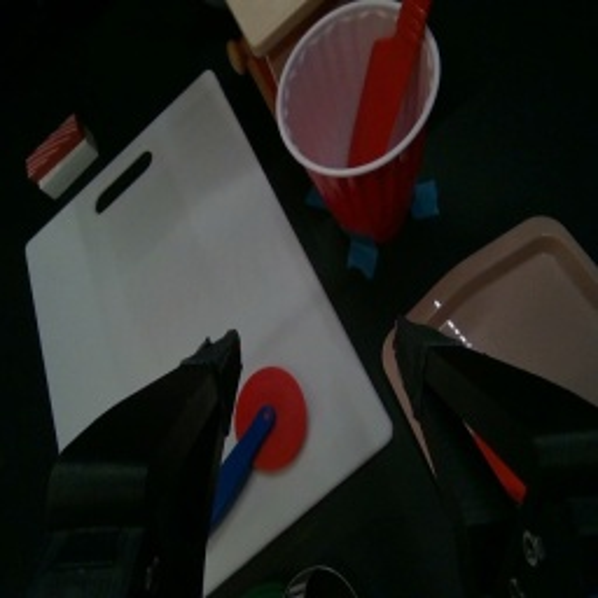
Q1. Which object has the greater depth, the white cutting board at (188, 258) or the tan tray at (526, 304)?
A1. white cutting board

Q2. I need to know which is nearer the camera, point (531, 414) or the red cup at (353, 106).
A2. point (531, 414)

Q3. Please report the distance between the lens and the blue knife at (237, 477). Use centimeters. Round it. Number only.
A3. 27

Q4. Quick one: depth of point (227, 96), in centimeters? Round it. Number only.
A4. 41

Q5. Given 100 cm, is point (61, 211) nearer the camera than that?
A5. Yes.

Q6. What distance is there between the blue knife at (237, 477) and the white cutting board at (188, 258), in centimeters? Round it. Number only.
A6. 17

